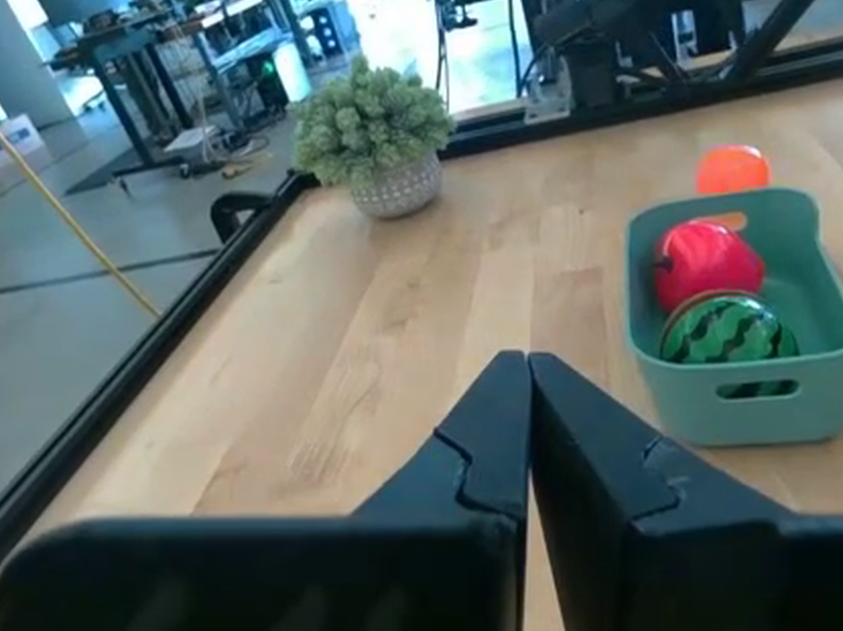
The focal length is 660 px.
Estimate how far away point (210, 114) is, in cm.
426.1
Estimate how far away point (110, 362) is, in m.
2.28
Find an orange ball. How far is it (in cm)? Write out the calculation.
Position in the image: (734, 165)
Edge pixels: (699, 170), (768, 170)
Span in the image = 768 − 699 = 69 px
Actual span ≈ 4.7 cm
Depth = focal length × actual span ÷ span in the image = 660 × 4.7 ÷ 69 = 45.0 cm
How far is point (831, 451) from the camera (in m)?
0.29
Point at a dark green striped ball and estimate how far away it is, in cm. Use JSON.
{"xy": [724, 329], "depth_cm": 29.5}
